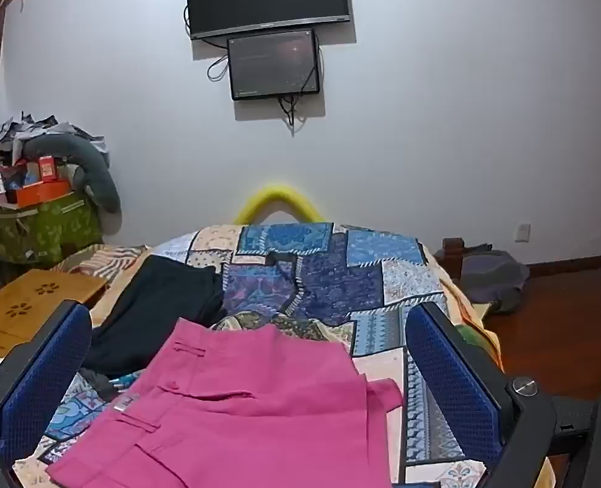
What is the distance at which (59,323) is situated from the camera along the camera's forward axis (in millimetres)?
92

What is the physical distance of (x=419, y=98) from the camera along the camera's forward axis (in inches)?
60.30

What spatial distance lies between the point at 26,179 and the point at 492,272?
2.230 metres

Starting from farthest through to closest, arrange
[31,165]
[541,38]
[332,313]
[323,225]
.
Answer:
[31,165]
[541,38]
[323,225]
[332,313]

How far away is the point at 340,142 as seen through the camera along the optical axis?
1.637 meters

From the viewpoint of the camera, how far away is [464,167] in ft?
5.323

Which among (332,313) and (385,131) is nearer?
(332,313)

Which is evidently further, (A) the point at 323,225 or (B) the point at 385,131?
(B) the point at 385,131

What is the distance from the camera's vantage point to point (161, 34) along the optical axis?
1519 millimetres

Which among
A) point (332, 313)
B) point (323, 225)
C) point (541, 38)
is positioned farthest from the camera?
point (541, 38)

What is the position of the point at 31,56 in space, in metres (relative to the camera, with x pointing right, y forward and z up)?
(-1.558, 1.584, 1.083)

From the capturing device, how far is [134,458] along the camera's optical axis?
0.946ft

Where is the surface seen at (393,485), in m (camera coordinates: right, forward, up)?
(0.103, 0.318, -0.246)

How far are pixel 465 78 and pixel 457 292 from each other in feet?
3.999

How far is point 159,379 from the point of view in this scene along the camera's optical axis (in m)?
0.471

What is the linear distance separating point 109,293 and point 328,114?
3.892ft

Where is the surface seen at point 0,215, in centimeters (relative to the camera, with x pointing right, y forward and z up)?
(-147.4, 142.8, 10.4)

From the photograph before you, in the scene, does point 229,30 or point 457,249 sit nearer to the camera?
point 457,249

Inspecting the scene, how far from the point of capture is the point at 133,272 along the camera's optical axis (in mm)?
941

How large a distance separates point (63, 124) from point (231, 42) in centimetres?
99.2

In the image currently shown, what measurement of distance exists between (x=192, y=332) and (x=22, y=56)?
218.2 cm

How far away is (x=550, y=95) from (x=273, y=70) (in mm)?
1368

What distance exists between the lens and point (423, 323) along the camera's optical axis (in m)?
0.116
